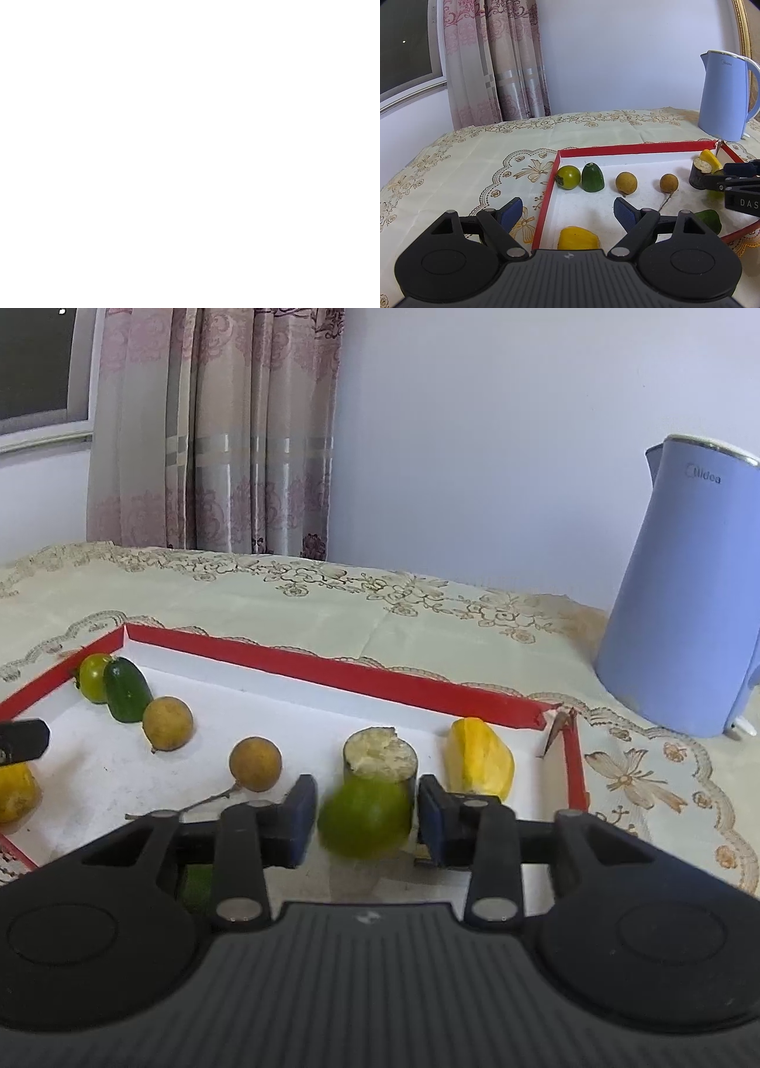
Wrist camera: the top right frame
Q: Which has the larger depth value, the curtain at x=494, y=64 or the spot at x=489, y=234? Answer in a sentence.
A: The curtain at x=494, y=64 is further away.
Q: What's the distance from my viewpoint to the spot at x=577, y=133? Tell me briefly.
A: Estimated at 428 millimetres.
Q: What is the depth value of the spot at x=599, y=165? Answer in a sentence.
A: It's roughly 292 millimetres from the lens.
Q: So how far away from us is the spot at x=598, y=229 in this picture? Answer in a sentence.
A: It's 190 millimetres away.
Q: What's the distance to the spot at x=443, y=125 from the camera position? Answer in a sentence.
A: The depth is 773 millimetres.
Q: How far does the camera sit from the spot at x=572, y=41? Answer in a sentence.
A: Its depth is about 1018 millimetres.
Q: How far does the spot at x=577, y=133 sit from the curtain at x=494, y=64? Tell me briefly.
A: About 650 millimetres apart.
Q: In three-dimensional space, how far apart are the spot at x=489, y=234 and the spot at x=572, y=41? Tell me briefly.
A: ~1256 millimetres
